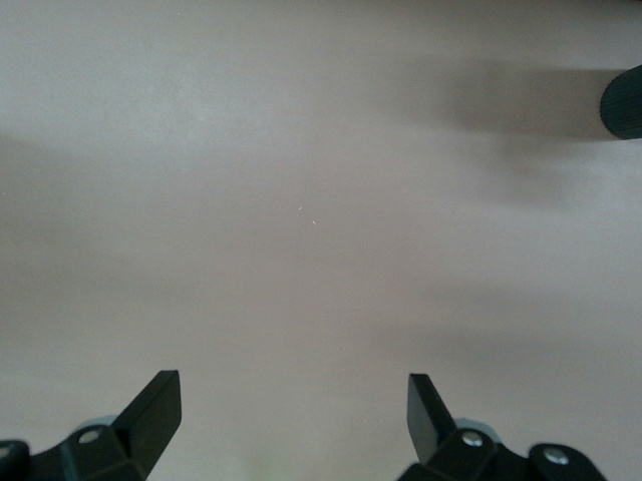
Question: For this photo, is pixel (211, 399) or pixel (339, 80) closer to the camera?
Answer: pixel (339, 80)

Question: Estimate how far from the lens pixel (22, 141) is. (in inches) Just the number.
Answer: 23.6

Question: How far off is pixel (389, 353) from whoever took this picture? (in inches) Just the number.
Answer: 24.6

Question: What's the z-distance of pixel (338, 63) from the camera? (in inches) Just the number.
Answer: 22.0

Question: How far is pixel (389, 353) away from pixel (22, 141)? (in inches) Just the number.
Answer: 26.3

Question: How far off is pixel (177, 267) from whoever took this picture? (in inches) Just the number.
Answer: 24.4

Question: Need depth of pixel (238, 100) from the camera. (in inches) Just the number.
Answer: 22.6

